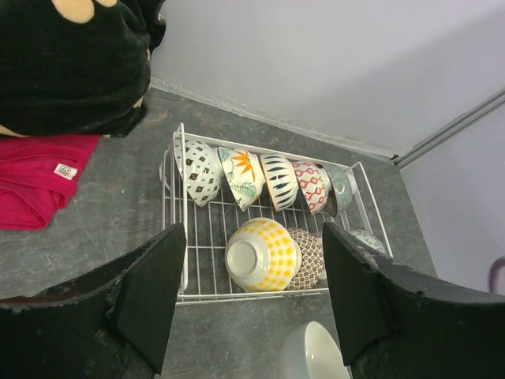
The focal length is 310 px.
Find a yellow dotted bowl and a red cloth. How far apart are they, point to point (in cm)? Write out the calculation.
Yellow dotted bowl: pixel (262, 254), depth ≈ 43.1 cm
Red cloth: pixel (34, 191), depth ≈ 43.5 cm
Gap across the image ≈ 33.7 cm
Depth gap = 43.5 - 43.1 = 0.4 cm
Distance = √(gap across the image² + depth gap²) = √(33.7² + 0.4²) = 33.7 cm
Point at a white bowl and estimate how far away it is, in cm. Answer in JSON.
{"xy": [319, 353], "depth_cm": 39.8}
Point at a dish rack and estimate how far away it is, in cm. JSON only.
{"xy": [211, 224], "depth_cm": 57.3}
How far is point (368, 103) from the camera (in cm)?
78.5
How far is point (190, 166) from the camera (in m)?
0.456
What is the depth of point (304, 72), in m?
0.673
